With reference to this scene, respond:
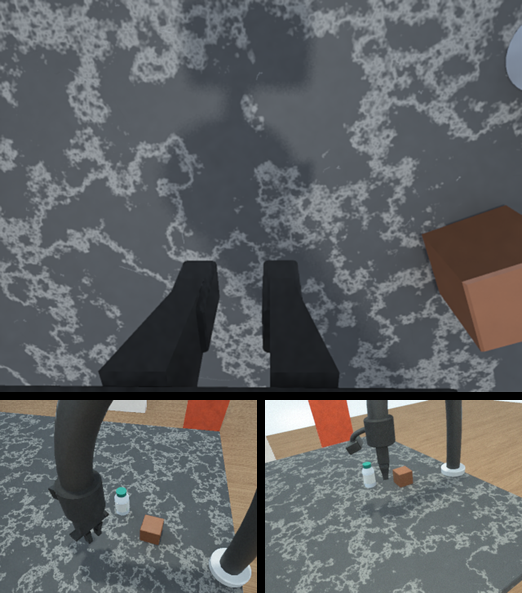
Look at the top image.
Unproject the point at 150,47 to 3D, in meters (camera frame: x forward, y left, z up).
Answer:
(0.178, 0.061, 0.081)

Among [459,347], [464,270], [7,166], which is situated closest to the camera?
[464,270]

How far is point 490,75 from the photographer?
177 mm

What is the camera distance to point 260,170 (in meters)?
0.203

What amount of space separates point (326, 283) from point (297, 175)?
8.4cm

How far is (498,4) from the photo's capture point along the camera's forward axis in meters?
0.164

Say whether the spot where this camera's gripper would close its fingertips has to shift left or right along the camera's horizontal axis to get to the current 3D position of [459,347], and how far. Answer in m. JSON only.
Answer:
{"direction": "right", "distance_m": 0.161}

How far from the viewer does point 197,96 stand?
0.613ft

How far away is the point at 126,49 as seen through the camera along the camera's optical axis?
17.9 centimetres

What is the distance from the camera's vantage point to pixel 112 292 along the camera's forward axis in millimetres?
244

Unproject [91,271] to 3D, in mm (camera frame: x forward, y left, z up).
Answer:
(237, 123, -54)

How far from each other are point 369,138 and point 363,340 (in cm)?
16.0

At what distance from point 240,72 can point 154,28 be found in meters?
0.051

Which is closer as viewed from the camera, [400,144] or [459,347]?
[400,144]

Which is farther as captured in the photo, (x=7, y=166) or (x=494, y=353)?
(x=494, y=353)

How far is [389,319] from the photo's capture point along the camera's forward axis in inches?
9.60

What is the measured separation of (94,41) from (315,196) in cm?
15.5

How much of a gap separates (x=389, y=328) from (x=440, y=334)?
0.128 feet

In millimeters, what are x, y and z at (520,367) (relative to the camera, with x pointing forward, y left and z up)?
(258, -206, -136)

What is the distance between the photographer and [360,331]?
24.9 centimetres

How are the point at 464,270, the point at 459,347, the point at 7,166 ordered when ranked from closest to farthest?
the point at 464,270 < the point at 7,166 < the point at 459,347

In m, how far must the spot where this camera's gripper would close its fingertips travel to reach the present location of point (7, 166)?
0.192

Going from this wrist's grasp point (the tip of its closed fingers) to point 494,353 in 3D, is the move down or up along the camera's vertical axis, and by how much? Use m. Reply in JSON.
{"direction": "down", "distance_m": 0.095}

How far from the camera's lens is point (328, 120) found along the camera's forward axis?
0.189m

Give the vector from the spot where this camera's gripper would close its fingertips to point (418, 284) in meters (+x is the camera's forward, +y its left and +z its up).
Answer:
(0.126, -0.119, -0.035)

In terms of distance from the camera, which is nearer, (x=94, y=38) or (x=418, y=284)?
(x=94, y=38)

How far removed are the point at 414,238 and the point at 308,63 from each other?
0.437 ft
